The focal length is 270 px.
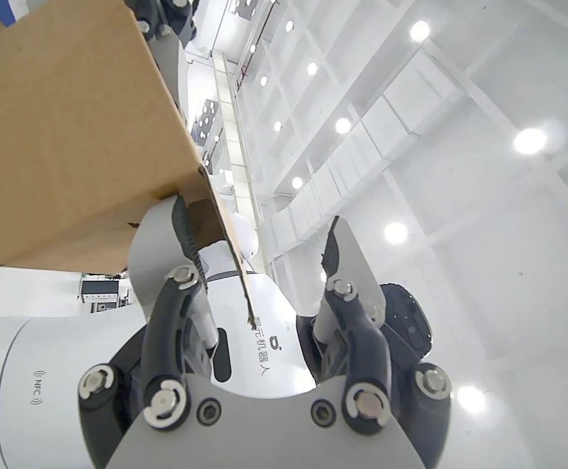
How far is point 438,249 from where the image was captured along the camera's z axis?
350.4 centimetres

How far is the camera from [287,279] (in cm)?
562.4

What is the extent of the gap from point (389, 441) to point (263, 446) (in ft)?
0.09

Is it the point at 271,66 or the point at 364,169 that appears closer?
the point at 364,169

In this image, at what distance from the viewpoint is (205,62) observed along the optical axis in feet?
23.21

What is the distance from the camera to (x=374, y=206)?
4.25 m

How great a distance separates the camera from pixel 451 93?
290.0 centimetres

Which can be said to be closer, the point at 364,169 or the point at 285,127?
the point at 364,169

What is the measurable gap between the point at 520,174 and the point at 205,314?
12.254ft

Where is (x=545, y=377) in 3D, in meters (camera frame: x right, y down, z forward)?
(2.554, 1.391, 2.590)

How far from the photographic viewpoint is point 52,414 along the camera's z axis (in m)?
0.29

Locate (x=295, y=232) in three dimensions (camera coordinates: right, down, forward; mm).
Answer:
(220, -37, 5087)

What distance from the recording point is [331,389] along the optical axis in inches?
2.63

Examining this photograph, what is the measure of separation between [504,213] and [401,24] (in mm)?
2754

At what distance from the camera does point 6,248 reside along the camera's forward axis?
8.4 centimetres

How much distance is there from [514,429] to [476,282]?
149.2 centimetres

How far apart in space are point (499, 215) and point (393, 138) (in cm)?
145.5

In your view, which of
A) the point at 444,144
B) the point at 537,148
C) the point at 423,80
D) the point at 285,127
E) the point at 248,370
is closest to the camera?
the point at 248,370

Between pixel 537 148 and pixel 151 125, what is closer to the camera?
pixel 151 125

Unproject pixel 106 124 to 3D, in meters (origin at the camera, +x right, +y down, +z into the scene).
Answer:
(-0.066, -0.041, 0.093)

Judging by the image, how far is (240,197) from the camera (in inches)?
251.05

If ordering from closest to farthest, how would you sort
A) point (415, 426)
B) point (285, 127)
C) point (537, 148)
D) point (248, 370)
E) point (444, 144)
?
point (415, 426) → point (248, 370) → point (537, 148) → point (444, 144) → point (285, 127)

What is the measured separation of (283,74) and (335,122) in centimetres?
197.3
